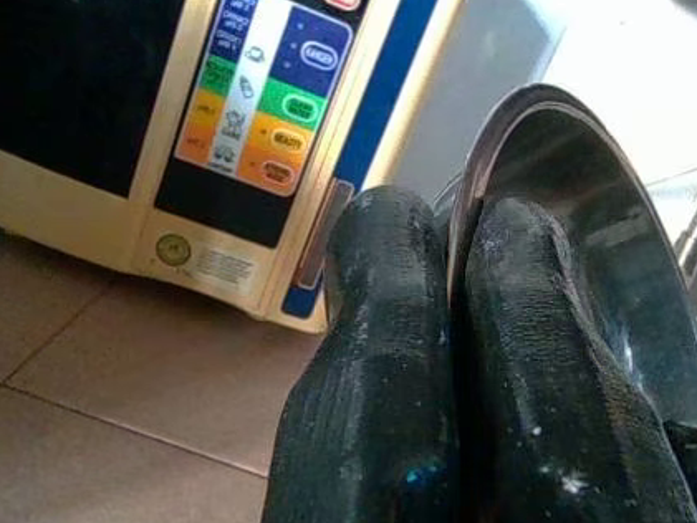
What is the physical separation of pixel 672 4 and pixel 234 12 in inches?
13.58

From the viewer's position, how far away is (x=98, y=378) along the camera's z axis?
33.1 cm

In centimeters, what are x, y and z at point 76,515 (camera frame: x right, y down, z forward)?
(-9.9, 9.3, 25.9)

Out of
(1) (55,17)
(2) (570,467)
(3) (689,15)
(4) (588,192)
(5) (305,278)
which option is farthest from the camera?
(3) (689,15)

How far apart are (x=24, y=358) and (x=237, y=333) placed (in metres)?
0.120

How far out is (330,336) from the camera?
2.74 inches

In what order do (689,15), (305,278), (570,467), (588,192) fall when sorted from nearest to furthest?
(570,467) → (588,192) → (305,278) → (689,15)

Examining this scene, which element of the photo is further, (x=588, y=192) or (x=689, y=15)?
(x=689, y=15)

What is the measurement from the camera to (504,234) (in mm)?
84

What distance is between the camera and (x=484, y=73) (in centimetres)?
50.1

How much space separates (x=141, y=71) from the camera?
34.2cm

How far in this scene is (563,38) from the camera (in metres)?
0.491

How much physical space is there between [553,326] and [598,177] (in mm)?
123

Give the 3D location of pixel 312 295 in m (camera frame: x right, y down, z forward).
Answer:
(-0.020, 0.019, 0.391)

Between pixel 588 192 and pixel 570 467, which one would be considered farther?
pixel 588 192

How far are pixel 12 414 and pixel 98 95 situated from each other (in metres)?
0.159

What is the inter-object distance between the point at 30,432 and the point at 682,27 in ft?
1.641

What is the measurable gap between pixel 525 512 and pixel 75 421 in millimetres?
281

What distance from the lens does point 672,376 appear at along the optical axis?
192mm

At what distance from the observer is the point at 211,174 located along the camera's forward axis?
361mm

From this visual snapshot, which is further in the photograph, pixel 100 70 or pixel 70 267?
pixel 70 267

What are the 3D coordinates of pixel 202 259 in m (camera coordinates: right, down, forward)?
(-0.080, -0.002, 0.378)

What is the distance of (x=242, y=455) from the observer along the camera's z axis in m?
0.320
